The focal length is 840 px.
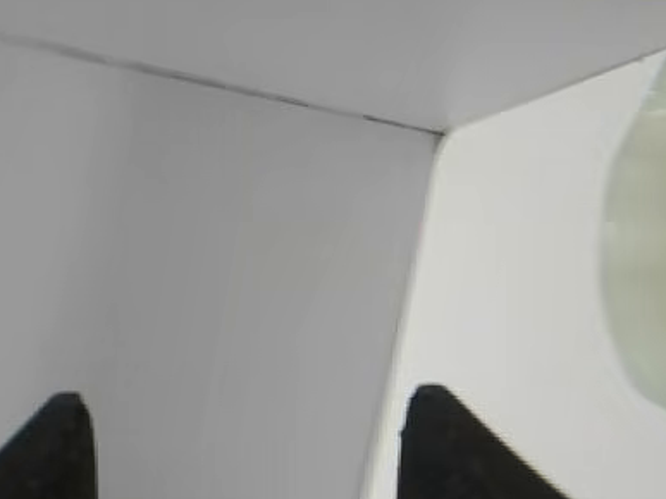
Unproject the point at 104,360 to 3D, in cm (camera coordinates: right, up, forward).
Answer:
(-17.8, -8.6, 64.3)

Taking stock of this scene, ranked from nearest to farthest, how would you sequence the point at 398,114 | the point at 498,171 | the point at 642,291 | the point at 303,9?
the point at 642,291
the point at 303,9
the point at 498,171
the point at 398,114

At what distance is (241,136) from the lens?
66.2cm

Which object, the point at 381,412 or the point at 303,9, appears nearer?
the point at 303,9

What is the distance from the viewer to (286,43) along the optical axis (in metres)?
0.565

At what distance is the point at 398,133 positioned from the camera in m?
0.701

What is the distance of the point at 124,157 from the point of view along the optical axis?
632 mm

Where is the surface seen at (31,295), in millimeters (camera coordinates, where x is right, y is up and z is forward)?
(-227, -34, 620)

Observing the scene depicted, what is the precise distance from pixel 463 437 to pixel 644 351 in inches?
14.03

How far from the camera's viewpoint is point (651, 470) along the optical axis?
434mm

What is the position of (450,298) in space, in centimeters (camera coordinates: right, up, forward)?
(8.7, -3.7, 64.2)

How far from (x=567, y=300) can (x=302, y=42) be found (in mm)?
233

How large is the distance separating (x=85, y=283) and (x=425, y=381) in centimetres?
27.1

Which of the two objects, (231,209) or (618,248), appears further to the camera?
(231,209)

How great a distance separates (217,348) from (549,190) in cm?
28.3

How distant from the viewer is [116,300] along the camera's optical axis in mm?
641

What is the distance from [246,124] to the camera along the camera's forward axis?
66.3 centimetres

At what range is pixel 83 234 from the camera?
0.627 m

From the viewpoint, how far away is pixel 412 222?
28.11 inches

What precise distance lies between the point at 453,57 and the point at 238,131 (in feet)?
0.618

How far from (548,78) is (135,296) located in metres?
0.335

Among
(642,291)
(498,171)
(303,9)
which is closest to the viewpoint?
(642,291)
